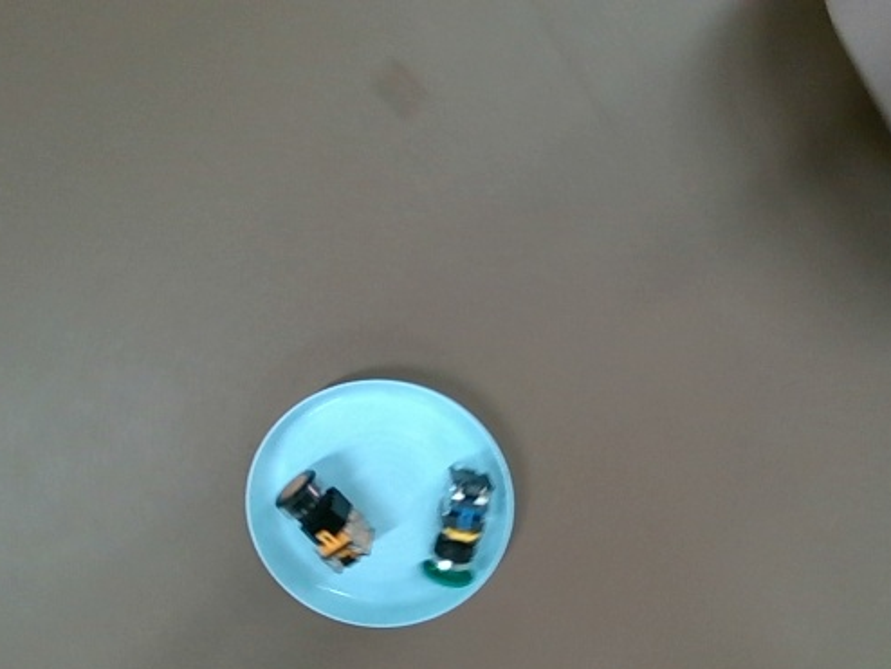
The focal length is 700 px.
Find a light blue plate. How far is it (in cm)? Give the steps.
Position in the image: (381, 440)
Opposite edges: (246, 504), (513, 504)
Span in pixels = 513 - 246 = 267 px
Physical span ≈ 18.4 cm
Distance = focal length * physical span / span in pixels = 700 * 18.4 / 267 = 48.2 cm
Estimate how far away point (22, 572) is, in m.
0.504
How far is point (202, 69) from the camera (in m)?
0.419
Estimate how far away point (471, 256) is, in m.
0.455
